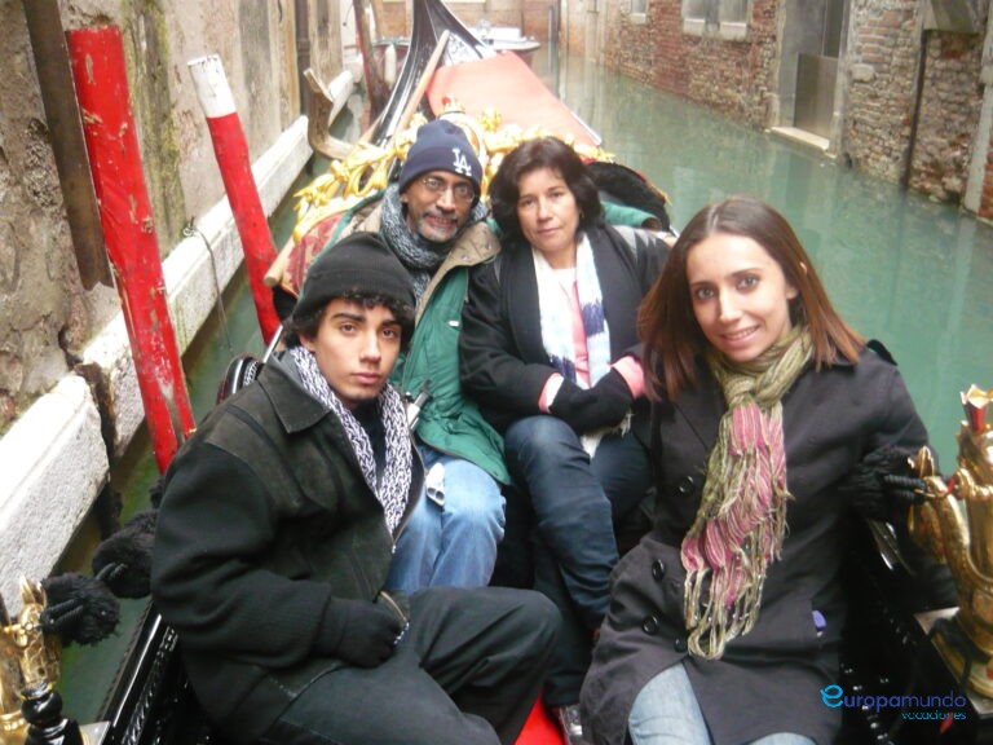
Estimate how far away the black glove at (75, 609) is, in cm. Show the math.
Edges: (41, 615), (119, 615)
Actual size: about 9.9 cm
Apparent size = 119 - 41 = 78 px
Focal length: about 950 px
Depth = focal length * actual size / apparent size = 950 * 9.9 / 78 = 120.6 cm
